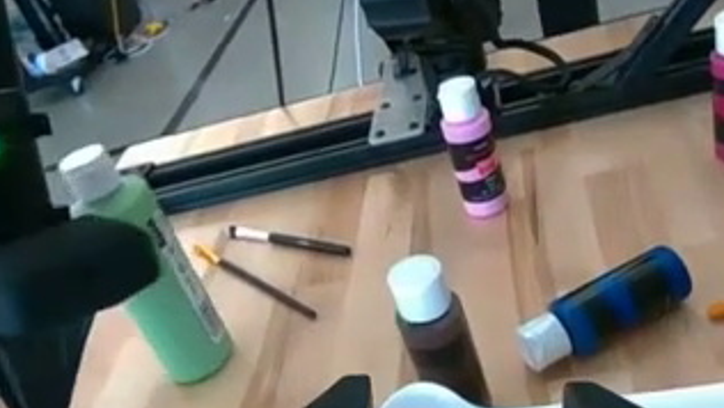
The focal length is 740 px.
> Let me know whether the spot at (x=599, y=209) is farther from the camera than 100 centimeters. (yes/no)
no
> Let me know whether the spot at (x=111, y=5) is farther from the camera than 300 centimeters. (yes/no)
yes
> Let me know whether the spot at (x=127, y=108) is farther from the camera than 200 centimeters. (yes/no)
yes
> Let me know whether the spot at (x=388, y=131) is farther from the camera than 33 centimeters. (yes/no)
yes
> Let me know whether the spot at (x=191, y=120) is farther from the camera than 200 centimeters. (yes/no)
yes
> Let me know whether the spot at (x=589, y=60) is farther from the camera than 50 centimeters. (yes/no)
yes
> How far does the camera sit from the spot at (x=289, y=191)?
The spot at (x=289, y=191) has a depth from the camera of 66.6 centimeters.
